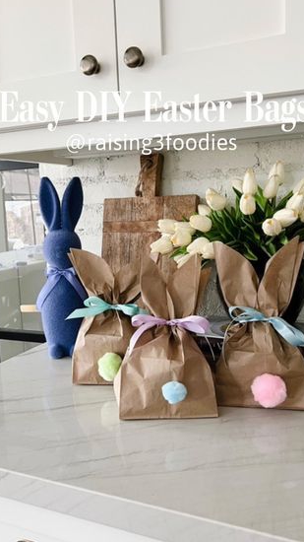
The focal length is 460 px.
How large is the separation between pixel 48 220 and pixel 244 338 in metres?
0.54

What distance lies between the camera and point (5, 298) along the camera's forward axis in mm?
1764

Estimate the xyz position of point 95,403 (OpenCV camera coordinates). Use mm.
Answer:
(-100, 235, 826)

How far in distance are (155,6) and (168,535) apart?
790 millimetres

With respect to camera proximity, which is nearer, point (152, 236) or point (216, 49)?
point (216, 49)

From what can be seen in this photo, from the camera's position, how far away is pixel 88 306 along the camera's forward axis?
920 mm

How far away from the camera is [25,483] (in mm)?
613

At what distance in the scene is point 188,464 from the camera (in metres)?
0.62

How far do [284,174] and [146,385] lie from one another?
588 millimetres

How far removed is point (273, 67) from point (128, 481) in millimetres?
642

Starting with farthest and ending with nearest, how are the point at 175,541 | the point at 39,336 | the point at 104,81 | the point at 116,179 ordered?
1. the point at 39,336
2. the point at 116,179
3. the point at 104,81
4. the point at 175,541

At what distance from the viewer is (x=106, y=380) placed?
34.6 inches

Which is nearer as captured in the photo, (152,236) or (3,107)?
(3,107)

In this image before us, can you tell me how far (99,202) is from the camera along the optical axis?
4.17ft

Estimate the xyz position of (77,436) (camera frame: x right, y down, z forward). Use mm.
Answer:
(-114, 252, 711)

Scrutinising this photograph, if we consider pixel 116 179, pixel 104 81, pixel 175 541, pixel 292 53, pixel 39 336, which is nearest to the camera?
pixel 175 541

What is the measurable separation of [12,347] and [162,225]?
3.02 feet

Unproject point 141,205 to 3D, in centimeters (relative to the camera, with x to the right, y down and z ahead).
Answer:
(-3, -17, 118)

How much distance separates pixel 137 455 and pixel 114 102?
599 mm

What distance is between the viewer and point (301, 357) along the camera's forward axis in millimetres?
742

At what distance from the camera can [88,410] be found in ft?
2.63

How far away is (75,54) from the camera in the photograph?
2.81 feet
